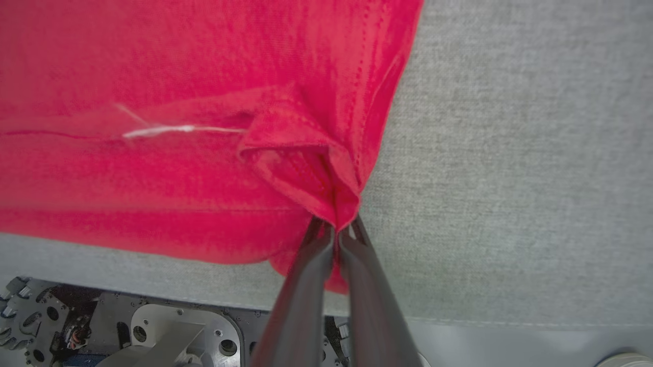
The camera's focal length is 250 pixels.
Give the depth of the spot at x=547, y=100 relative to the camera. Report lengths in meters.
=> Roughly 0.081 meters.
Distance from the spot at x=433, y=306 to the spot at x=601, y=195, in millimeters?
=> Roughly 77 millimeters.
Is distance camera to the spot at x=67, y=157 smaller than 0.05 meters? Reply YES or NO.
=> NO.
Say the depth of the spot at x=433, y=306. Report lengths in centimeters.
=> Roughly 11.0 centimeters.
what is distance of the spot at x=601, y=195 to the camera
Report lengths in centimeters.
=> Roughly 8.7 centimeters.
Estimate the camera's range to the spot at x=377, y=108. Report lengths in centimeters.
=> Roughly 8.3 centimeters.
